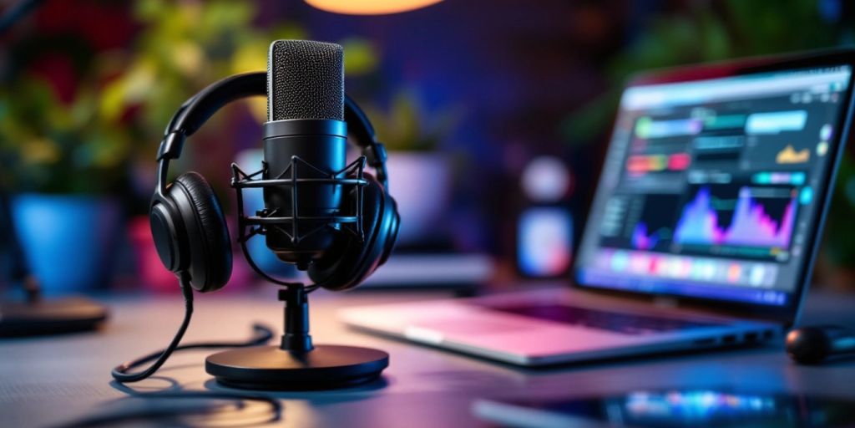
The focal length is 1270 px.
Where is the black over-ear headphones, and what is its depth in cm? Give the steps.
Pixel: (206, 221)
Edge pixels: (156, 186), (397, 222)
Size in pixels = √((397 − 156)² + (222 − 186)²) = 244 px
Real size ≈ 18.4 cm
Depth = focal length × real size / size in pixels = 1270 × 18.4 / 244 = 95.8 cm
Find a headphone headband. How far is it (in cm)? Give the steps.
Pixel: (255, 89)
Edge pixels: (176, 111), (372, 132)
Size in pixels = √((372 − 176)² + (132 − 111)²) = 197 px
Real size ≈ 15.4 cm
Depth = focal length × real size / size in pixels = 1270 × 15.4 / 197 = 99.3 cm
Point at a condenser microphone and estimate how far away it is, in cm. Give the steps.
Pixel: (305, 146)
Edge pixels: (301, 268), (306, 40)
Size in pixels = √((306 − 301)² + (268 − 40)²) = 228 px
Real size ≈ 16.9 cm
Depth = focal length × real size / size in pixels = 1270 × 16.9 / 228 = 94.1 cm
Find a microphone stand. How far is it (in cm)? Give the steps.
Pixel: (295, 335)
Edge pixels: (292, 161), (299, 389)
Size in pixels = √((299 − 292)² + (389 − 161)²) = 228 px
Real size ≈ 17.0 cm
Depth = focal length × real size / size in pixels = 1270 × 17.0 / 228 = 94.7 cm
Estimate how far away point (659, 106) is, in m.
1.416
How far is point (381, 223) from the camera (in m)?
0.966
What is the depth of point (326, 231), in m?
0.943
